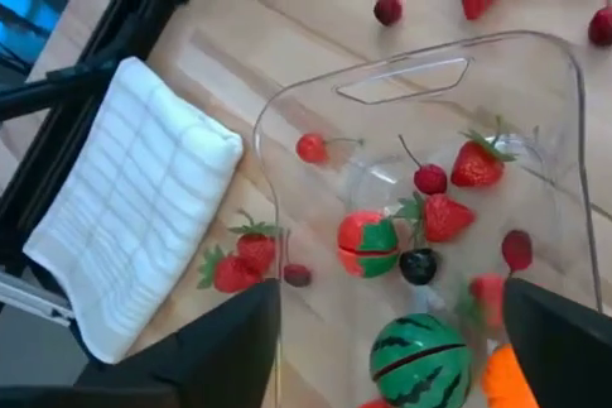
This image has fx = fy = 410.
* **sideways and up-down end effector shift to the striped melon ball at pixel x=418, y=361:** Right by 1.9cm; down by 9.6cm.
* **the striped melon ball at pixel x=418, y=361 depth value:** 22.8cm.
